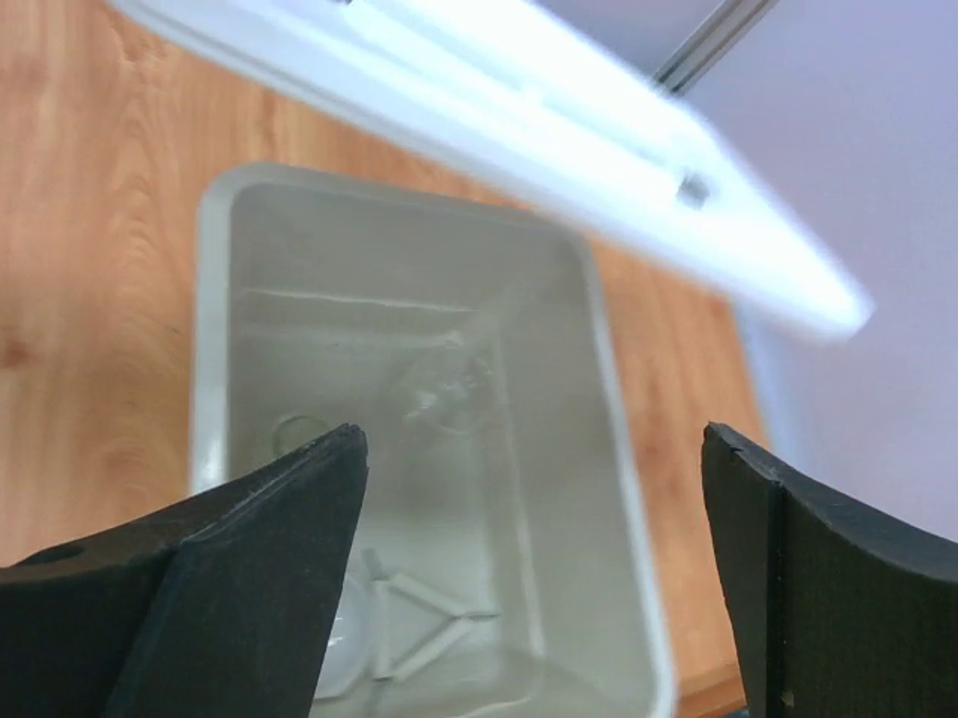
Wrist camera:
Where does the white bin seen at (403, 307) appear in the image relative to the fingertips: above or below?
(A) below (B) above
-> B
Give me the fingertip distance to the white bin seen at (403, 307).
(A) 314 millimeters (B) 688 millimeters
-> A
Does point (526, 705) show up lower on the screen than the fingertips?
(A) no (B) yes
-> B
